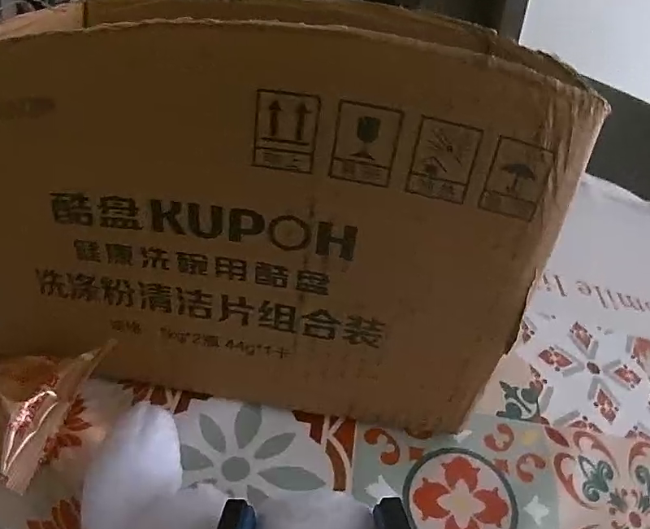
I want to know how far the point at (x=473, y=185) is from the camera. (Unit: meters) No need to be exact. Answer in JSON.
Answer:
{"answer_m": 0.14}
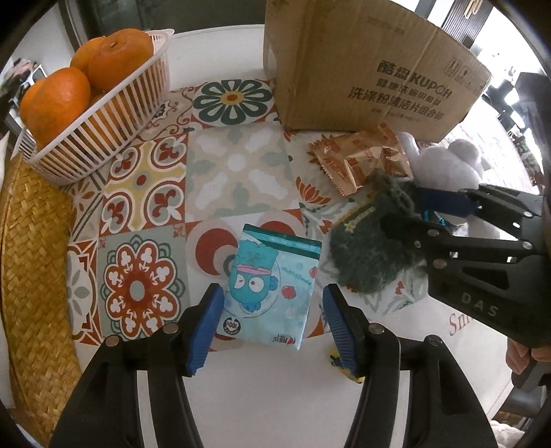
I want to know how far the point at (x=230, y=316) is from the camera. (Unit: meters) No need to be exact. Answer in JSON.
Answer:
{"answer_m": 0.12}
